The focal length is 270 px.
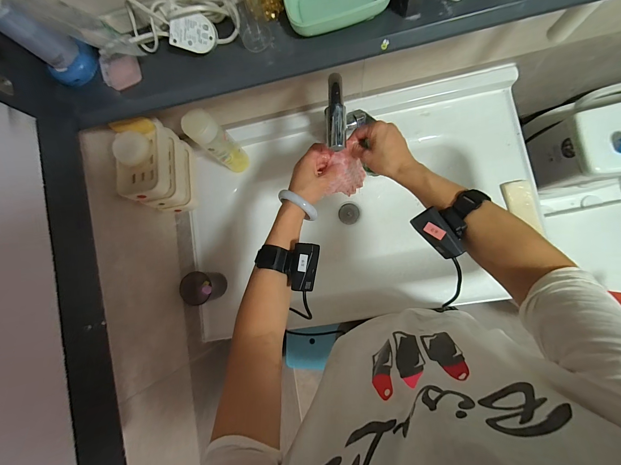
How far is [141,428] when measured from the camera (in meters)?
0.43

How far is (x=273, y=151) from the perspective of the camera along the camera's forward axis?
2.346 ft

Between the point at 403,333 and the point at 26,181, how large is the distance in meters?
0.54

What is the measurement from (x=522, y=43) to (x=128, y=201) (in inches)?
32.14

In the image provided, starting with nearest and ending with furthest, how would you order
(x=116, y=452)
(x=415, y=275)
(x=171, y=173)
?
(x=116, y=452) → (x=171, y=173) → (x=415, y=275)

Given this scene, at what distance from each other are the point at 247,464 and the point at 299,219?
29.8 centimetres

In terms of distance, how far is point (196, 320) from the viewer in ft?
2.09

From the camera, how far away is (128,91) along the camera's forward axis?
38.1 centimetres

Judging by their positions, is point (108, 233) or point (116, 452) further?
point (108, 233)

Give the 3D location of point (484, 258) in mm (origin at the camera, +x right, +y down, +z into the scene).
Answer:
(216, 32, 340)

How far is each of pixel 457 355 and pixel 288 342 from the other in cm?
81.1

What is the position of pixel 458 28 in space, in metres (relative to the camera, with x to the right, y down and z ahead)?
(0.178, -0.247, 0.332)

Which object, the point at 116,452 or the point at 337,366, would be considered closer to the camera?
the point at 116,452

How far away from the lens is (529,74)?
0.64 m

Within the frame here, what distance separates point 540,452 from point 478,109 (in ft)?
2.19

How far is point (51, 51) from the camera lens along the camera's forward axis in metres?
0.35

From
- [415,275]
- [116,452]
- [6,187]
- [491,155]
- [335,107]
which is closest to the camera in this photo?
[6,187]

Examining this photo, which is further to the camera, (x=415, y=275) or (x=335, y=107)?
(x=415, y=275)

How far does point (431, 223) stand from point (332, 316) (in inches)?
19.95

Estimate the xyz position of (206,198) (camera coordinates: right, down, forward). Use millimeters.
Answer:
(-268, -89, 705)

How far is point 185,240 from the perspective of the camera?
0.66 meters

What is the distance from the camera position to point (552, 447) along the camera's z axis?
19.9 cm

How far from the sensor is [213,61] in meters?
0.38
